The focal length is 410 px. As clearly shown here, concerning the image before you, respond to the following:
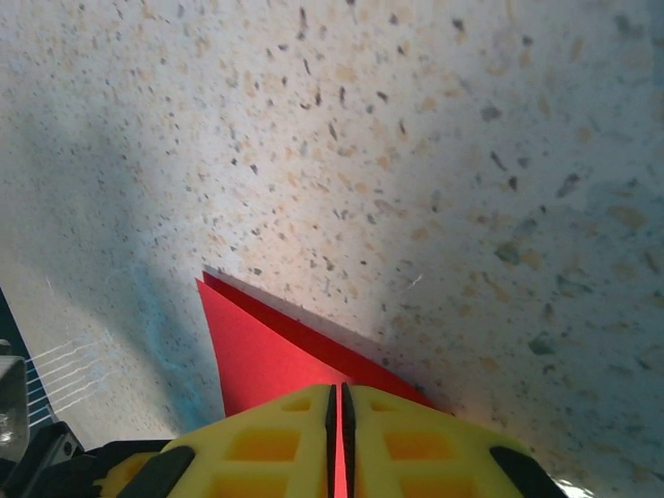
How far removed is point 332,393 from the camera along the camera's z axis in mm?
84

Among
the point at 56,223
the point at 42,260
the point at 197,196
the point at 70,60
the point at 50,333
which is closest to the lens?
the point at 197,196

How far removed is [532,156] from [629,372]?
36 millimetres

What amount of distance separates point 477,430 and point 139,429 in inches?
11.56

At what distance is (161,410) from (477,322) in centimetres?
22.1

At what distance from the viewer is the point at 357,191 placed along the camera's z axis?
0.085m

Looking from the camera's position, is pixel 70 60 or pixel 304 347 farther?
pixel 70 60

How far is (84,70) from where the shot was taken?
0.155 meters

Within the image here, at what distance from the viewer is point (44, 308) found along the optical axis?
15.62 inches

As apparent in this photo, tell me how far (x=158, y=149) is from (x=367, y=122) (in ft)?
0.291

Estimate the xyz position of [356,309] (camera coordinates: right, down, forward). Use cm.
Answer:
(0.5, 1.4, 9.7)

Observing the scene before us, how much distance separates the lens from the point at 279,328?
116 millimetres

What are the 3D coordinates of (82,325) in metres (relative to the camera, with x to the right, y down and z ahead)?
(-0.189, 0.054, 0.304)

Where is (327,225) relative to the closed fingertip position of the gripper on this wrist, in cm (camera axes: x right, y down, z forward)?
(-0.3, -4.1, 0.2)

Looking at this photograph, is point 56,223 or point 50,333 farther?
point 50,333

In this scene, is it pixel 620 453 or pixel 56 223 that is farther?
pixel 56 223

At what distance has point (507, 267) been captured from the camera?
6.9cm

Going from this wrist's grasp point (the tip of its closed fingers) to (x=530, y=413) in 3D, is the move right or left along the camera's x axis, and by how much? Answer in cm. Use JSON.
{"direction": "right", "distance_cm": 3.5}

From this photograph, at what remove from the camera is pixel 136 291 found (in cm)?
19.7

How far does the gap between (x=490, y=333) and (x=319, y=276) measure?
0.044m

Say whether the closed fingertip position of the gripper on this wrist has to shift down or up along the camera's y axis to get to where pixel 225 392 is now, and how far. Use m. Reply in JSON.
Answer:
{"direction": "down", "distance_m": 0.022}

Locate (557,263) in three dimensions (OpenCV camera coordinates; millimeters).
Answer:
(35, 2, 63)

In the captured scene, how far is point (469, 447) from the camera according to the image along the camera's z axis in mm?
62

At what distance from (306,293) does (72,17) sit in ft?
0.448

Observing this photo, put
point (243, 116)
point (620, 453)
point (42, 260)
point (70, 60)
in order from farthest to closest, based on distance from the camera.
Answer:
point (42, 260) > point (70, 60) > point (243, 116) > point (620, 453)

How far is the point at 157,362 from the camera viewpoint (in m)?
0.213

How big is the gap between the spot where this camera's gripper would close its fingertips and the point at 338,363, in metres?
0.011
